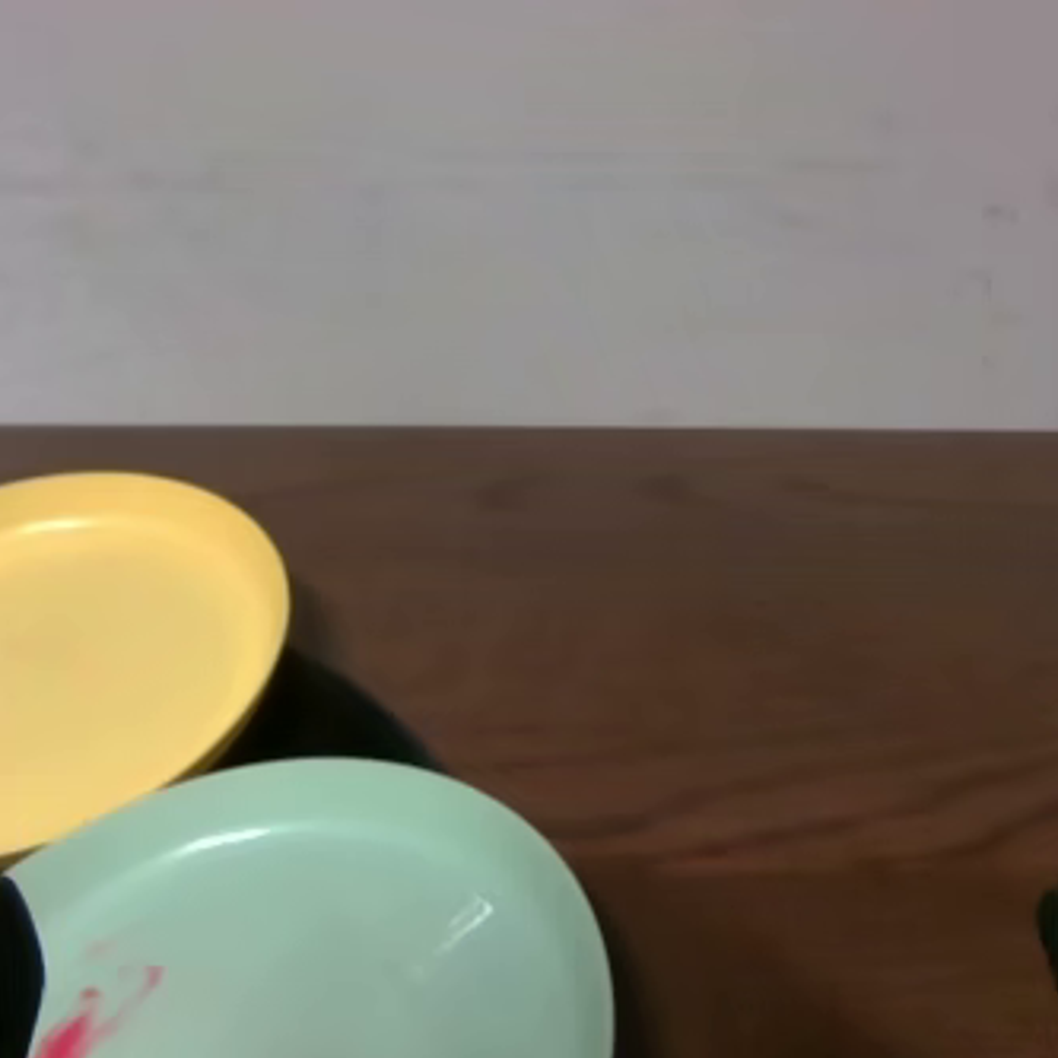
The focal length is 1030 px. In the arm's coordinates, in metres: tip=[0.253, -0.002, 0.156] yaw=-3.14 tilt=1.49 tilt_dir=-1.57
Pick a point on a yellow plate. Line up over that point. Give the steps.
Yellow plate: pixel (17, 668)
Spot straight below the gripper: below the picture
Error right in the picture ≈ -0.180 m
Error up in the picture ≈ 0.235 m
Picture right, in the arm's axes = (cos(yaw), sin(yaw)) = (cos(-3.14), sin(-3.14)) = (-1.000, -0.002)
Picture up, in the arm's axes = (-sin(yaw), cos(yaw)) = (0.002, -1.000)
Move = error right * picture right + error up * picture up = -0.180 * (-1.000, -0.002) + 0.235 * (0.002, -1.000) = (0.180, -0.235) m
Target = tip + move = (0.253, -0.002) + (0.180, -0.235) = (0.433, -0.237) m
Distance to move = sqrt(0.180^2 + (-0.235)^2) = 0.296 m
Lined up already (within 0.02 m)? 0.296 >= 0.02, so no
